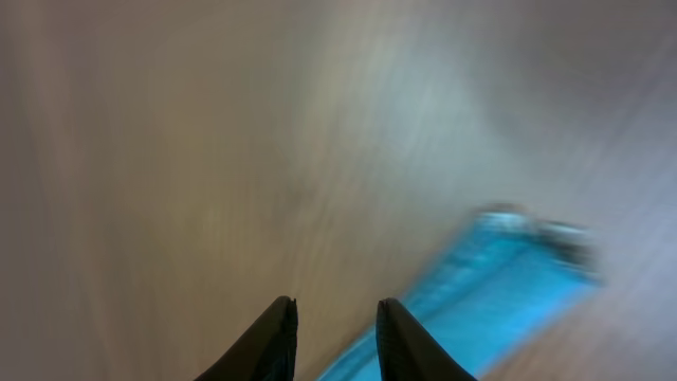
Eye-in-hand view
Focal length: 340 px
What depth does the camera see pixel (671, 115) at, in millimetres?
Approximately 163 mm.

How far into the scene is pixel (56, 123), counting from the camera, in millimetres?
It's about 404 mm away.

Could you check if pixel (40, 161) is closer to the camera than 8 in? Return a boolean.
false

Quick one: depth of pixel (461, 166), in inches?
The depth is 8.5 in.

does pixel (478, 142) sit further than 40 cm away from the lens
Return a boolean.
false

